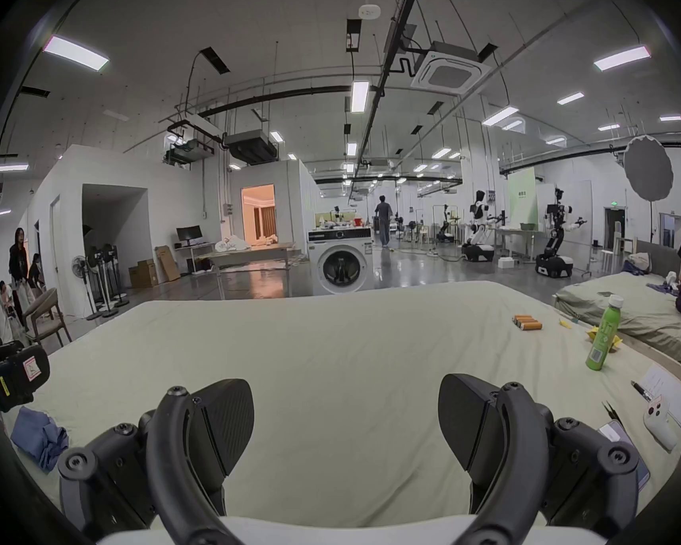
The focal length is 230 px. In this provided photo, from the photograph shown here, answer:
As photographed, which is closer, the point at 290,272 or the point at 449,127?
the point at 290,272

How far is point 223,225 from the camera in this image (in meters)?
6.170

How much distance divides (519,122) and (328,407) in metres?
10.353

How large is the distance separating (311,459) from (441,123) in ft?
27.227

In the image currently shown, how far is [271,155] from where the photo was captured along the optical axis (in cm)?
603.6

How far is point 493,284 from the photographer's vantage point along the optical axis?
95.5 cm

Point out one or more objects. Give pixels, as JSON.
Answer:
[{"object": "crumpled blue short-sleeved shirt", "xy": [39, 435]}]

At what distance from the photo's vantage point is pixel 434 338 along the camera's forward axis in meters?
0.555

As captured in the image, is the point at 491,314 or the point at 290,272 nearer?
the point at 491,314

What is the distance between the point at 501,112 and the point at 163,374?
619.5cm

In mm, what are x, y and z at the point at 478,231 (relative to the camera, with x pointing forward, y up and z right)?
(4288, 918, 2999)

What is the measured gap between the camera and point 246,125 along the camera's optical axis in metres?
6.793

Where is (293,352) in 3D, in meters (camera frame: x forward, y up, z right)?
(0.556, -0.208, -0.125)

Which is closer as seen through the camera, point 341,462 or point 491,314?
point 341,462

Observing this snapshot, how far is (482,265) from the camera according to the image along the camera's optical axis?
397.7 centimetres

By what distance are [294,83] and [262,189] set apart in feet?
11.445

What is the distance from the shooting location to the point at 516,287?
8.187 feet

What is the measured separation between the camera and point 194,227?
5327 mm
